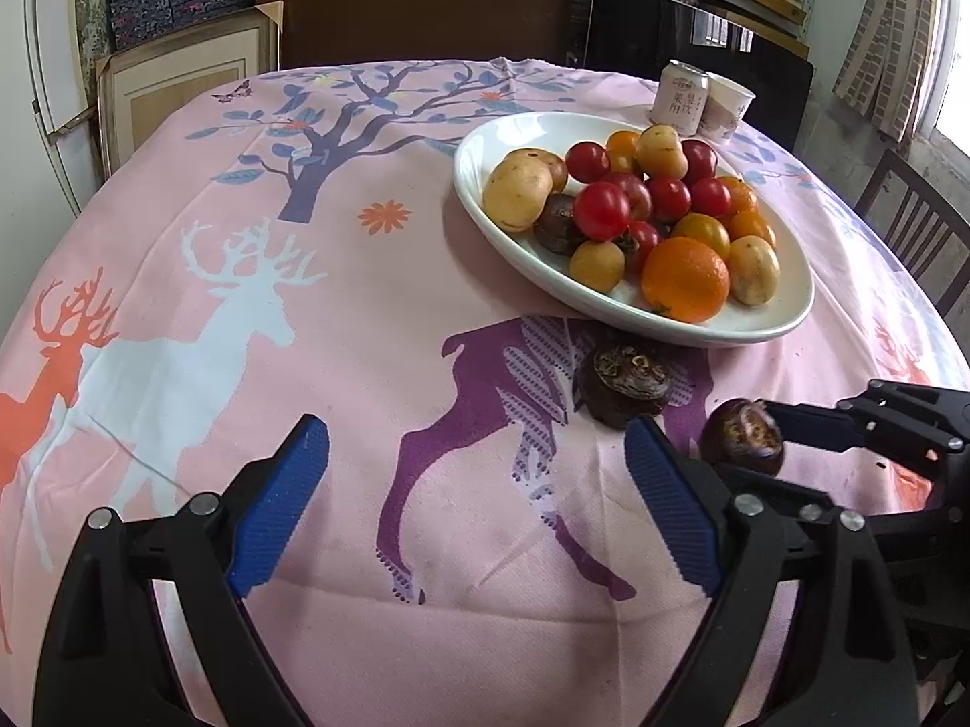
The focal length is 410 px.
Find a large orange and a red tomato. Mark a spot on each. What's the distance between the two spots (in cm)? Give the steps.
Large orange: pixel (684, 276), depth ≈ 17.5 cm
Red tomato: pixel (602, 206), depth ≈ 18.8 cm
Difference in the image plane ≈ 5.0 cm
Depth difference = 18.8 - 17.5 = 1.3 cm
Total distance = sqrt(difference in the image plane^2 + depth difference^2) = sqrt(5.0^2 + 1.3^2) = 5.2 cm
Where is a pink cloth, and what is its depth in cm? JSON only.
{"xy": [498, 587], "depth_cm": 11.9}
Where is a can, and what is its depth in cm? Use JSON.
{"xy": [684, 85], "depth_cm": 39.9}
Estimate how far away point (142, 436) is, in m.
0.130
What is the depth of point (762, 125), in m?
1.135
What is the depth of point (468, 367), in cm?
18.2
